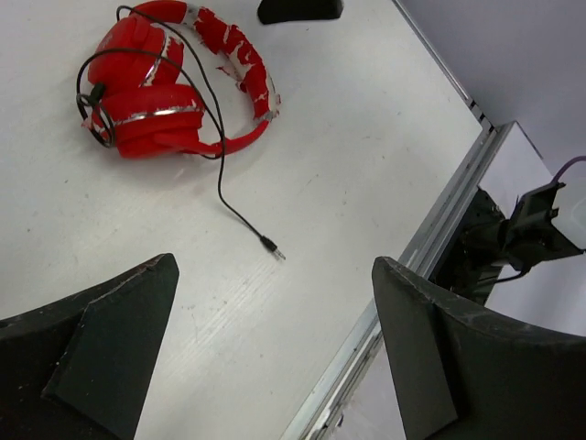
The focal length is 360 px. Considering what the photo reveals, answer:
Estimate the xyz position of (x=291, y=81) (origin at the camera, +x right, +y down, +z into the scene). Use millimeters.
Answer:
(7, -176, 443)

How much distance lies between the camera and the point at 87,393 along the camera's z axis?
86 millimetres

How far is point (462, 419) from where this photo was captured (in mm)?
75

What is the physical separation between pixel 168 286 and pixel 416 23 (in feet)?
2.149

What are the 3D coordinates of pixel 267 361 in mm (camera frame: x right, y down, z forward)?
(-19, 140, 363)

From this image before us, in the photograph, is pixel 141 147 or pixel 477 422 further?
pixel 141 147

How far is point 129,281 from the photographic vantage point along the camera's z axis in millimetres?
110

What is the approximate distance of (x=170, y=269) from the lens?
14.6 cm

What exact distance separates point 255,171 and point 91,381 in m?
0.324

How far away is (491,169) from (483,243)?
17.6cm

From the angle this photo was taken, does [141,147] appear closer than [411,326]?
No

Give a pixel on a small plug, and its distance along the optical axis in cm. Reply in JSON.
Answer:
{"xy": [272, 246], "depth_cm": 38.5}

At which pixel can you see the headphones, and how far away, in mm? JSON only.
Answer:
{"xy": [146, 102], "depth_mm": 275}

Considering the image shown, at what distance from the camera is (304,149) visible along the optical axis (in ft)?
1.416

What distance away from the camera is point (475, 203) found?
55.9 centimetres

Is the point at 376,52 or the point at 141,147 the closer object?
the point at 141,147

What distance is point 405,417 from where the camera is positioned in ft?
0.360

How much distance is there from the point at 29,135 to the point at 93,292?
0.276 m

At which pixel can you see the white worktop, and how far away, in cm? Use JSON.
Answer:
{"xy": [365, 137], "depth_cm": 48.2}

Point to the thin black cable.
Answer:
(220, 174)

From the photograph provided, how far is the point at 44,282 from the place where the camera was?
28.8 cm
